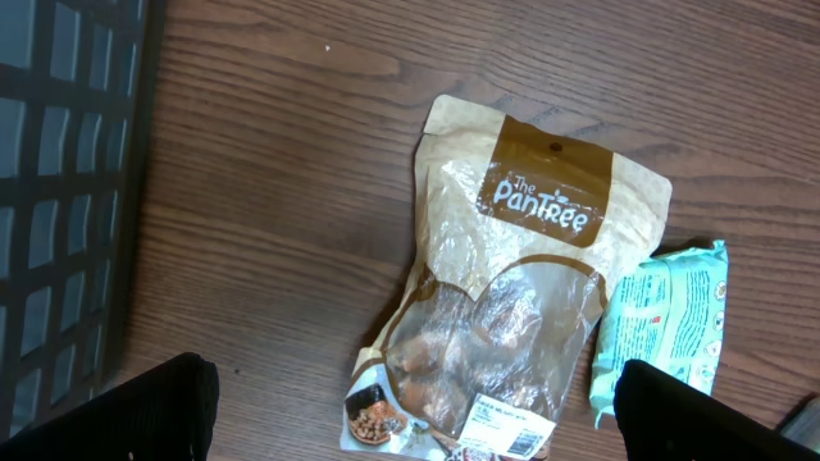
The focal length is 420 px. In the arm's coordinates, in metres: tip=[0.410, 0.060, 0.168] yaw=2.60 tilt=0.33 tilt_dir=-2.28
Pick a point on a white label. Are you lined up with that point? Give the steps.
White label: at (505, 430)
Where the gripper would land: (393, 248)
Gap right in the image ≈ 0.067 m
Gap up in the image ≈ -0.104 m
Image right, in the arm's axes = (cos(yaw), sin(yaw)) = (cos(2.60), sin(2.60)) = (-0.857, 0.516)
Image up, in the arm's axes = (-sin(yaw), cos(yaw)) = (-0.516, -0.857)
Move = gap right * image right + gap up * image up = 0.067 * (-0.857, 0.516) + (-0.104) * (-0.516, -0.857) = (-0.004, 0.124) m
Target = tip + move = (0.410, 0.060) + (-0.004, 0.124) = (0.406, 0.184) m
Length of the move = sqrt((-0.004)^2 + 0.124^2) = 0.124 m
Lined up (within 0.02 m)? 0.124 >= 0.02, so no
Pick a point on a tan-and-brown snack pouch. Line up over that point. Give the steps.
Tan-and-brown snack pouch: at (542, 209)
Where the gripper would land: (393, 248)
Gap right in the image ≈ 0.083 m
Gap up in the image ≈ 0.029 m
Image right, in the arm's axes = (cos(yaw), sin(yaw)) = (cos(2.60), sin(2.60)) = (-0.857, 0.516)
Image up, in the arm's axes = (-sin(yaw), cos(yaw)) = (-0.516, -0.857)
Move = gap right * image right + gap up * image up = 0.083 * (-0.857, 0.516) + 0.029 * (-0.516, -0.857) = (-0.086, 0.018) m
Target = tip + move = (0.410, 0.060) + (-0.086, 0.018) = (0.324, 0.078) m
Length of the move = sqrt((-0.086)^2 + 0.018^2) = 0.088 m
Lined up before the move (within 0.02 m)? 0.088 >= 0.02, so no
